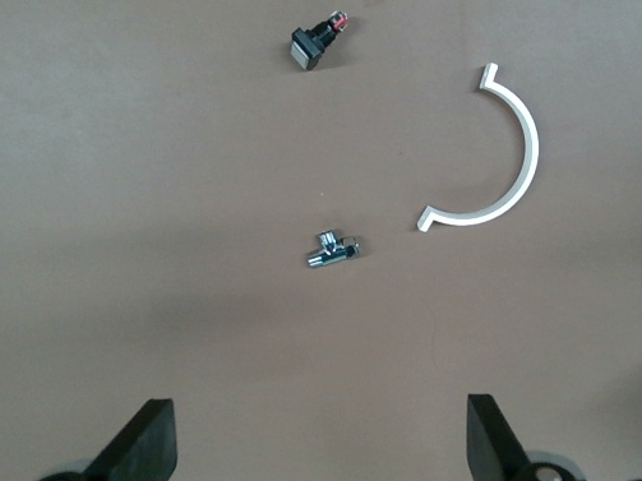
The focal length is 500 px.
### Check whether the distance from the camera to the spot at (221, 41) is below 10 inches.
No

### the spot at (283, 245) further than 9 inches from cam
Yes

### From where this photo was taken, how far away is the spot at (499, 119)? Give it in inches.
21 inches

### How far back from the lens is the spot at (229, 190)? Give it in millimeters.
572 millimeters

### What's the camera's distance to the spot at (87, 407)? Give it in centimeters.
65 centimeters

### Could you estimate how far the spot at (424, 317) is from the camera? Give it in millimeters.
592 millimeters

